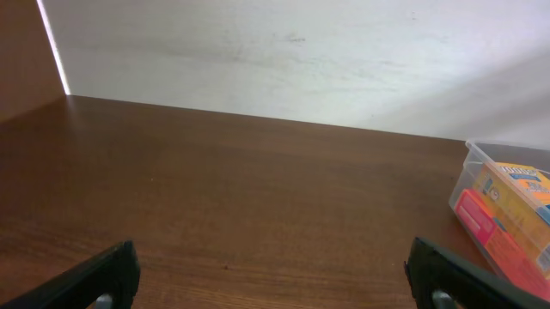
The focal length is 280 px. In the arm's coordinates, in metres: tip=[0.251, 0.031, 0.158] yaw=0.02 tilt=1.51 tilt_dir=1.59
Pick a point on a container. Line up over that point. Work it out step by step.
Container: pixel (499, 202)
Spot straight below the gripper: below the picture
Offset right in the picture ~ 0.270 m
Offset up in the picture ~ 0.188 m
Picture right, in the arm's axes = (cos(yaw), sin(yaw)) = (cos(0.02), sin(0.02)) = (1.000, 0.020)
Picture up, in the arm's axes = (-sin(yaw), cos(yaw)) = (-0.020, 1.000)
Move = offset right * picture right + offset up * picture up = 0.270 * (1.000, 0.020) + 0.188 * (-0.020, 1.000) = (0.266, 0.193) m
Goal = tip + move = (0.251, 0.031) + (0.266, 0.193) = (0.517, 0.224) m
Length of the move = sqrt(0.266**2 + 0.193**2) = 0.329 m
Lined up before the move (within 0.02 m)? 0.329 >= 0.02, so no
